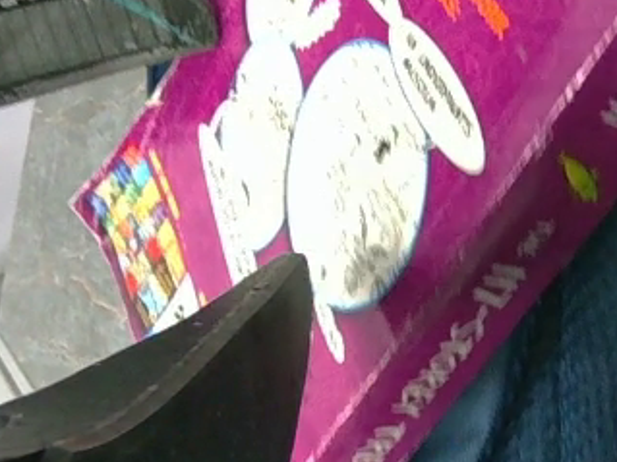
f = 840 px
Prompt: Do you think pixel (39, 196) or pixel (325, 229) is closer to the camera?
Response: pixel (325, 229)

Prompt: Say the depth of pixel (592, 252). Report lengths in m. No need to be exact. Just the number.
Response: 0.14

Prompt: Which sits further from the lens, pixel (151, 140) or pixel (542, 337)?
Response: pixel (151, 140)

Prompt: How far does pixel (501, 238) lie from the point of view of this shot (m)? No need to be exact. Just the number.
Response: 0.13

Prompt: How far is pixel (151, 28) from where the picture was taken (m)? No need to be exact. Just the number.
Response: 0.23

